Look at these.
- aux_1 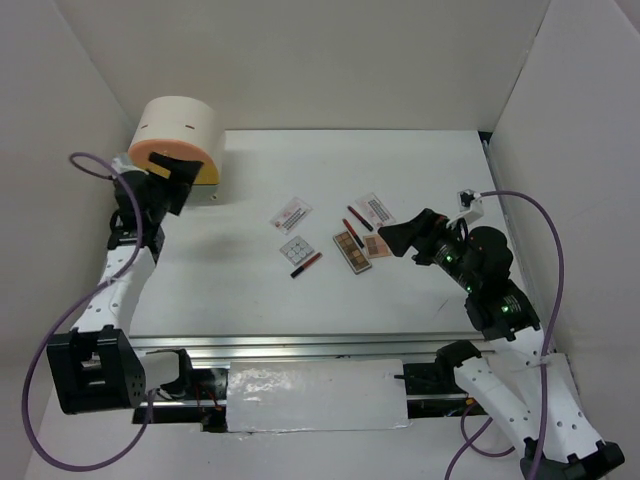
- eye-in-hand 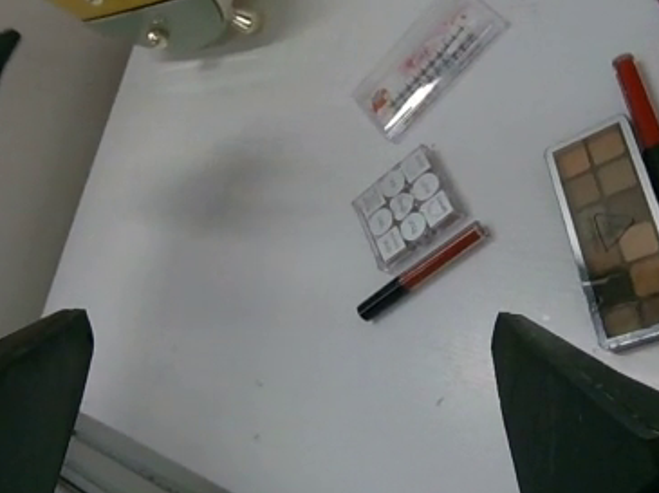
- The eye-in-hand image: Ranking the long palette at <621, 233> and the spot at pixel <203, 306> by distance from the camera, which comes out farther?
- It's the spot at pixel <203, 306>.
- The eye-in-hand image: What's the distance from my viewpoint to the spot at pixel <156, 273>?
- 69.3 centimetres from the camera.
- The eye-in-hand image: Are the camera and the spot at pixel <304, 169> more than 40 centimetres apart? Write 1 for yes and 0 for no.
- 1
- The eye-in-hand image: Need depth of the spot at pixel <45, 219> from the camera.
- It's about 88.1 centimetres away.
